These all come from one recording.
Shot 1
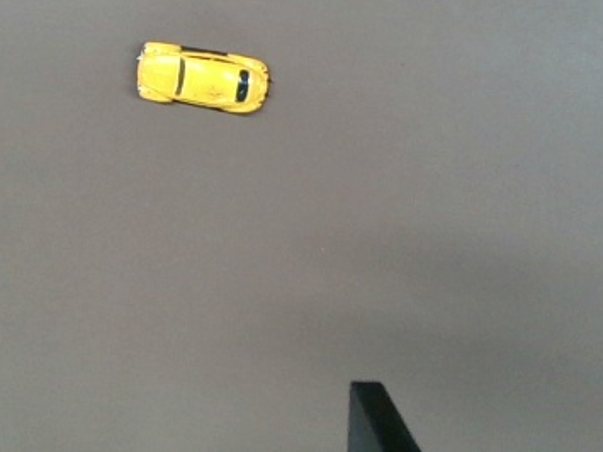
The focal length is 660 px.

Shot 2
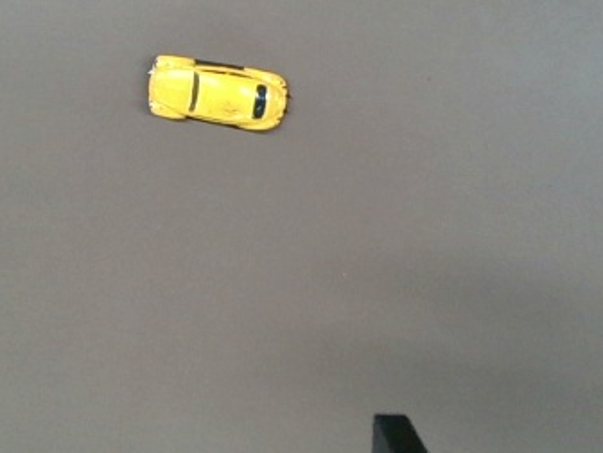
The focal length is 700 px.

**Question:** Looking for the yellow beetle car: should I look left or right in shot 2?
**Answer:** Left

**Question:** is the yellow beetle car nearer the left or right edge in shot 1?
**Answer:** Left

